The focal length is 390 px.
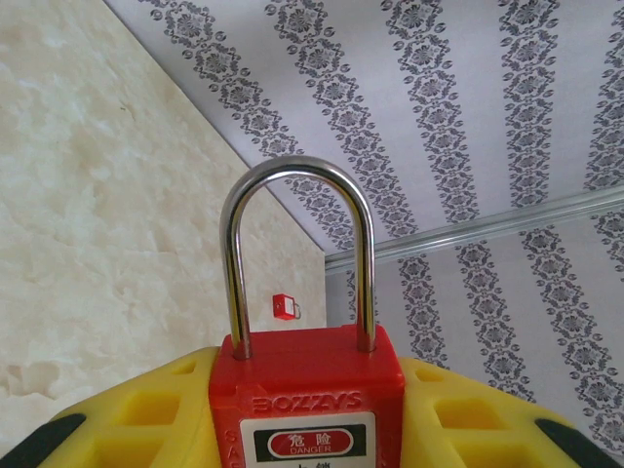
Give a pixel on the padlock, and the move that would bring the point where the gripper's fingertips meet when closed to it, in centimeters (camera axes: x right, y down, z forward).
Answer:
(304, 390), offset (-0.1, -0.5, -2.0)

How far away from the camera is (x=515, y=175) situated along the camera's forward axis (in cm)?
74.1

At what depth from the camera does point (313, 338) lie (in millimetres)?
88

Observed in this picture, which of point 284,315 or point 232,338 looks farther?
point 284,315

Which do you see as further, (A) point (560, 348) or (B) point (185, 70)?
(A) point (560, 348)

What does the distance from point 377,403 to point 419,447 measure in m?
0.013

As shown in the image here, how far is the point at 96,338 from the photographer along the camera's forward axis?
34.7 cm

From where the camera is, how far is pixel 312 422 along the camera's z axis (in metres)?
0.075

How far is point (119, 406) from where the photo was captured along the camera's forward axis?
68 mm

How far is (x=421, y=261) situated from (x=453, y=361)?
0.235m

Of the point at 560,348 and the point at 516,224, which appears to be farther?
the point at 516,224

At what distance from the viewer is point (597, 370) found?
65.7cm

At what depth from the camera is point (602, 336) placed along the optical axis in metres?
0.676

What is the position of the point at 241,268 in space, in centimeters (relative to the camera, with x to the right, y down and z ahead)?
(-1.4, 0.7, 8.4)

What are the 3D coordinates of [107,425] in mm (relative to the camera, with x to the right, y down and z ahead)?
(-33, 31, 62)

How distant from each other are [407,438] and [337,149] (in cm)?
64.6

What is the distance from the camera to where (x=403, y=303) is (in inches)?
34.32

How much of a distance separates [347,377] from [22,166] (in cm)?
36.4
